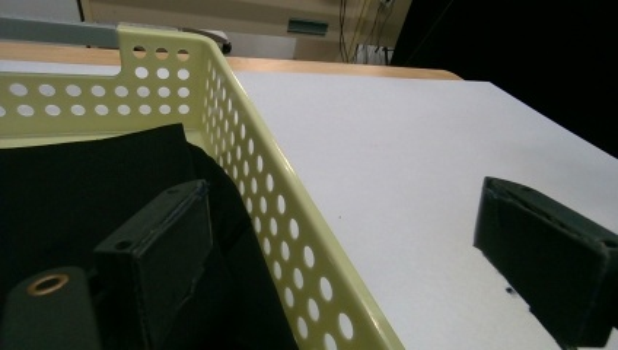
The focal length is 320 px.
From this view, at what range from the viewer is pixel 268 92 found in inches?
15.06

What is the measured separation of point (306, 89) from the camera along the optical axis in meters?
0.415

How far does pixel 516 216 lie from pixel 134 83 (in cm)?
26.1

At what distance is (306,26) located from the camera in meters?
1.505

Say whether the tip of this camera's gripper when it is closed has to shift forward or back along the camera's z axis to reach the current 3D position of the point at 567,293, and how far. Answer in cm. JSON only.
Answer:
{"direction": "back", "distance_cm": 4.9}

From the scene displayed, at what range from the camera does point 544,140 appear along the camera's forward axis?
47.7 centimetres

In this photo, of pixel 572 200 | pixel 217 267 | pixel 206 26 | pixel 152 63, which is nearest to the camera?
pixel 217 267

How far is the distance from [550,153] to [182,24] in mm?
1327

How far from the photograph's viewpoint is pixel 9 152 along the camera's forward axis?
0.180 metres

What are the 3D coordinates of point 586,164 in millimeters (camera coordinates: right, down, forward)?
(395, -16, 448)

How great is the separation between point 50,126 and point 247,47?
206.8 cm

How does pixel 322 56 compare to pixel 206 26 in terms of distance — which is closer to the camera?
pixel 206 26

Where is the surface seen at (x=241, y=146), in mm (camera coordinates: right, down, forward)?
(-41, -17, 191)

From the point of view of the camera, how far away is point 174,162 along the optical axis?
0.674 ft

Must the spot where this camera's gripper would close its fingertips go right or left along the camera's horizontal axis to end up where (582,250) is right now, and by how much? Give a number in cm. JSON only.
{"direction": "right", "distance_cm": 4.3}

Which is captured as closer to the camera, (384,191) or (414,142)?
(384,191)

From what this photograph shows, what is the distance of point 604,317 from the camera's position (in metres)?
0.061

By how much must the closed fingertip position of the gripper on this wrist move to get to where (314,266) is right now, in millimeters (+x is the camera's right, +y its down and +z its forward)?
(-8, 29, 12)

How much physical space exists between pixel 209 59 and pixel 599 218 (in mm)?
428

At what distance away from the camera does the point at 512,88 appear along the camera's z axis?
1.213 meters

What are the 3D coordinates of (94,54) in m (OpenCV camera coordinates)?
(-0.267, -0.149, 0.389)

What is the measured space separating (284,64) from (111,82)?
1.032ft

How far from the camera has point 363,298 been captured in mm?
104

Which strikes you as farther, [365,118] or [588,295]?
[365,118]

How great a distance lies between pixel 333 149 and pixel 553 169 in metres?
0.304

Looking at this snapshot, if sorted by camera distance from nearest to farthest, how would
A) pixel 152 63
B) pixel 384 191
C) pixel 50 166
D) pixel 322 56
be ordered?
pixel 50 166
pixel 152 63
pixel 384 191
pixel 322 56

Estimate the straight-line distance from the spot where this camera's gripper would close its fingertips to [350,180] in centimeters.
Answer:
17.7
